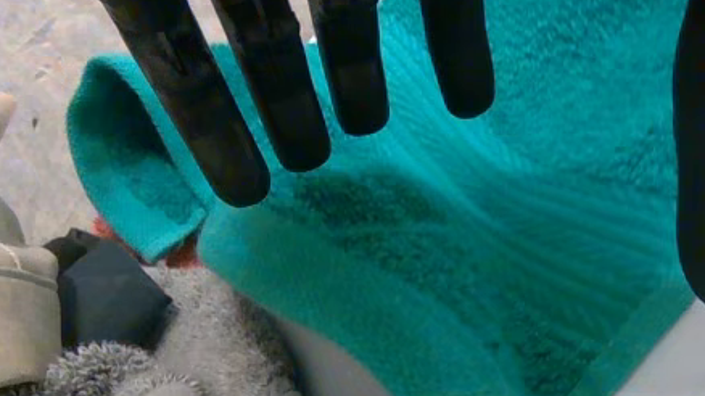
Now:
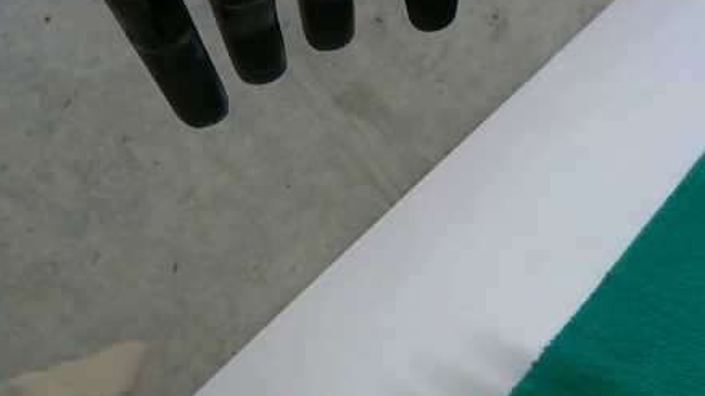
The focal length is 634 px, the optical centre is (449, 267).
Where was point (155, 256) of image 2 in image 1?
hidden
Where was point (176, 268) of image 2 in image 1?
[37, 122]
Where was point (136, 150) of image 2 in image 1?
out of view
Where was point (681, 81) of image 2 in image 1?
out of view
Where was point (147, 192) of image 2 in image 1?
out of view
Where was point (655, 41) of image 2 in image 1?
out of view
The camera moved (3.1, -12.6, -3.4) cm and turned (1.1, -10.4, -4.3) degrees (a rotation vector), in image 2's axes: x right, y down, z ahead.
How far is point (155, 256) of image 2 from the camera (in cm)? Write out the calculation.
In image 1: hidden, so can't triangulate
Estimated depth ≈ 57.5 cm
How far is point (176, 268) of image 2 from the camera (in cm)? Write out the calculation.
In image 1: (37, 122)
Lens distortion: small
Corrected for the turn = (37, 122) rotated by (-1.1, 10.4, 4.3) degrees = (196, 124)
Shift in y = 124 − 268 = -144 px
Pixels from centre = 124 − 267 = -143 px
Depth = (focal length × move down − pixels from centre × move ahead) ÷ shift = (634 × (-12.6) − (-143) × (-3.4)) ÷ (-144) = (-7988.4 − 486.2) ÷ (-144) = -8474.6 ÷ (-144) = 58.9 cm
